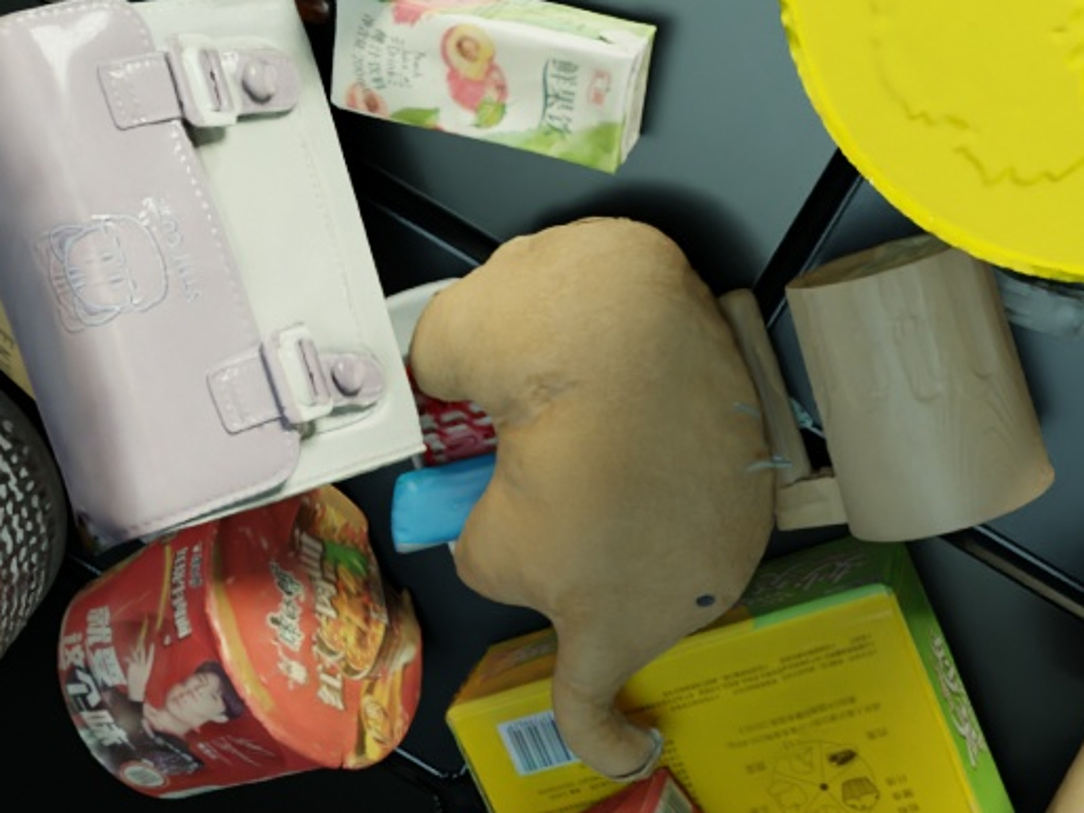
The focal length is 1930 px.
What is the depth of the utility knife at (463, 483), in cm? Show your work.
Edge pixels: (391, 497), (812, 415)
Actual span parallel to the image plane: about 18.4 cm
Apparent span = sqrt((812 - 391)^2 + (497 - 415)^2) = 429 px
Depth = focal length * actual span / apparent span = 1930 * 18.4 / 429 = 82.8 cm
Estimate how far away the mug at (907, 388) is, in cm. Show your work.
Edge pixels: (850, 254), (931, 538)
Actual span parallel to the image plane: about 11.8 cm
Apparent span = sqrt((931 - 850)^2 + (538 - 254)^2) = 295 px
Depth = focal length * actual span / apparent span = 1930 * 11.8 / 295 = 77.2 cm
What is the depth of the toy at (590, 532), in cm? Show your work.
Edge pixels: (519, 237), (643, 777)
Actual span parallel to the image plane: about 22.2 cm
Apparent span = sqrt((643 - 519)^2 + (777 - 237)^2) = 554 px
Depth = focal length * actual span / apparent span = 1930 * 22.2 / 554 = 77.3 cm
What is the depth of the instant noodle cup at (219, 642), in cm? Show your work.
Edge pixels: (65, 706), (411, 603)
Actual span parallel to the image plane: about 16.0 cm
Apparent span = sqrt((411 - 65)^2 + (706 - 603)^2) = 361 px
Depth = focal length * actual span / apparent span = 1930 * 16.0 / 361 = 85.5 cm
